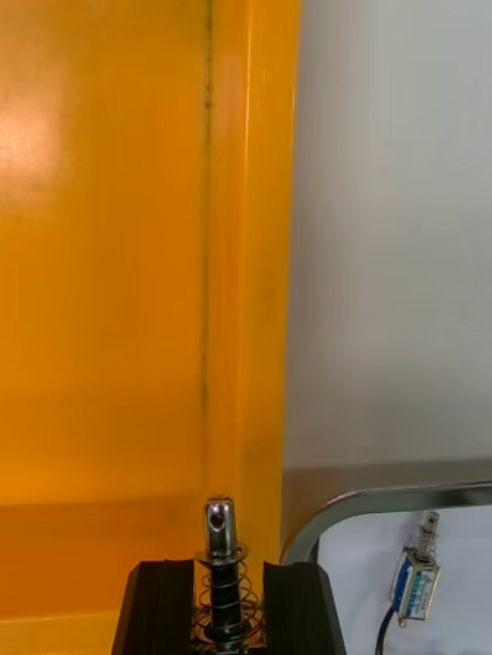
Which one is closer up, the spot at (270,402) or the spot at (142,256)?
spot at (270,402)
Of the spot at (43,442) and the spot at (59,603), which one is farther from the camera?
spot at (43,442)
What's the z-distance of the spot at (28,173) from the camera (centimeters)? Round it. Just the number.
22
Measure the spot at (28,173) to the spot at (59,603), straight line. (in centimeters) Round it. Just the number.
16
